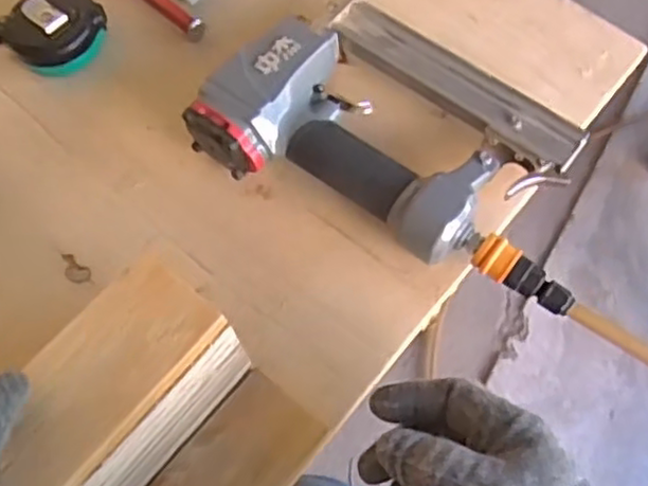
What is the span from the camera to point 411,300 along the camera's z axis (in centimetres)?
48.2

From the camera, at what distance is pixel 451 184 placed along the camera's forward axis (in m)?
0.460

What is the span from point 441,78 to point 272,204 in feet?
0.483

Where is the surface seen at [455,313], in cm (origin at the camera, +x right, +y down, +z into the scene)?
(19.9, 10.7, 108.9)

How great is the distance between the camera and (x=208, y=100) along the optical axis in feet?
1.581

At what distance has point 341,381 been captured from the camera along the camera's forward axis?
1.480 ft

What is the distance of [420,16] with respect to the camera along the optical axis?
575 millimetres

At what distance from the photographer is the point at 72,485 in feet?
1.105

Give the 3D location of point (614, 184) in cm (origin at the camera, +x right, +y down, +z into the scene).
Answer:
(45.5, -9.0, 112.8)

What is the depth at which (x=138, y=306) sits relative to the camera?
359mm

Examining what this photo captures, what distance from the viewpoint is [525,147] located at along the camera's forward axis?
0.486 meters

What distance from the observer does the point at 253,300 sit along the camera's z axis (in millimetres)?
480

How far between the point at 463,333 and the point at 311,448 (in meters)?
0.677

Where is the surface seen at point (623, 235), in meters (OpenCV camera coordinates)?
(0.456, -0.011, 1.097)

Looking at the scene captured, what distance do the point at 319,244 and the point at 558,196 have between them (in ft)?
2.393

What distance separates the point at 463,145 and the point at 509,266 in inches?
5.01
